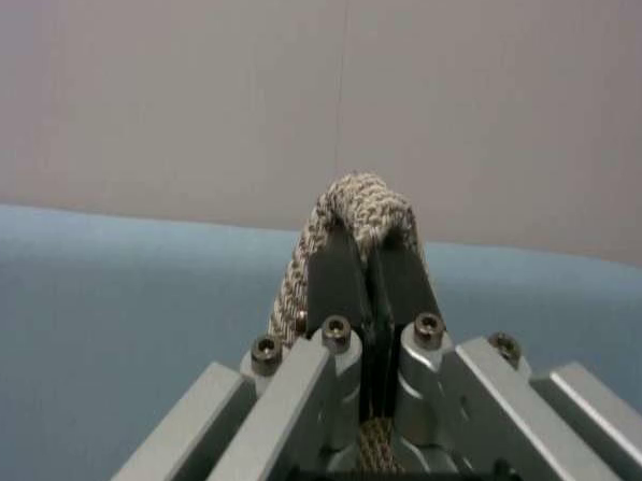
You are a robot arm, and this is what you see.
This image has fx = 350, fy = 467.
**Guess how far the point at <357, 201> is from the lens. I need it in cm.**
about 13.6 cm

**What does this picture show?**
It shows a robotic gripper with a piece of mottled beige knit or woven material at its fingers, in front of a blue surface and a pale backdrop.

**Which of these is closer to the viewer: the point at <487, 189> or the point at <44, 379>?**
the point at <44, 379>

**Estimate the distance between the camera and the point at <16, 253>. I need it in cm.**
about 50.7 cm

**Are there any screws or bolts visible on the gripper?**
Yes, several bolt heads are visible on the gripper.

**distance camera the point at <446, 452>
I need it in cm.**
about 9.1 cm

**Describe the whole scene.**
A metal gripper with dark fingertips reaches up from the bottom of the view, with a piece of textured, beige-and-brown knit or woven material draped around its fingers. Behind it is a plain light blue surface. A pale, pinkish-beige wall-like backdrop fills the upper part of the picture.

